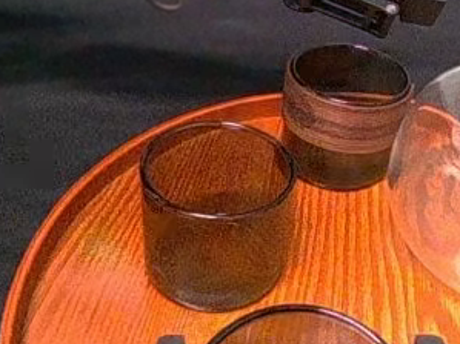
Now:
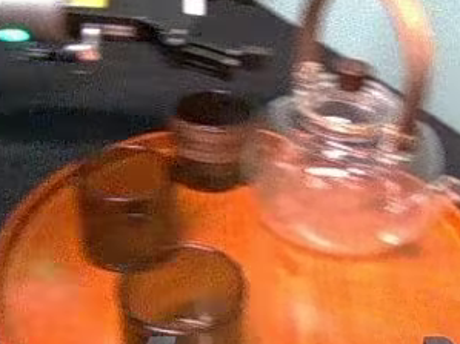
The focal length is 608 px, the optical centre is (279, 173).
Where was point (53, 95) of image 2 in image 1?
[134, 32]
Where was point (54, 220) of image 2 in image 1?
[114, 211]
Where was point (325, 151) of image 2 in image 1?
out of view
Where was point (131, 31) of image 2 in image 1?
out of view
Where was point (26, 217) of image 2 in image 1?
[77, 205]
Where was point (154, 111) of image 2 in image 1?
[258, 62]
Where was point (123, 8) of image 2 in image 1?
out of view
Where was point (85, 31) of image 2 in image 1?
out of view
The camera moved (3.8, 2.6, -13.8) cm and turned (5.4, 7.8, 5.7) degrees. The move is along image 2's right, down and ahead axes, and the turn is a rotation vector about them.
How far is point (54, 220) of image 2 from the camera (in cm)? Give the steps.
Same point in image 1: (114, 211)
Lens distortion: small
Corrected for the turn = (114, 211) rotated by (-5.4, -7.8, -5.7) degrees = (27, 294)
Disparity in y = 294 − 220 = 74 px
Pixels from centre = 294 − 173 = 121 px
Depth = (focal length × move down − pixels from centre × move ahead) / disparity = (608 × 2.6 − 121 × (-13.8)) / 74 = (1580.8 − (-1669.8)) / 74 = 3250.6 / 74 = 43.9 cm
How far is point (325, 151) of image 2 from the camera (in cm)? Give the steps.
Same point in image 1: out of view, so can't triangulate
Depth by eye ≈ 40.6 cm
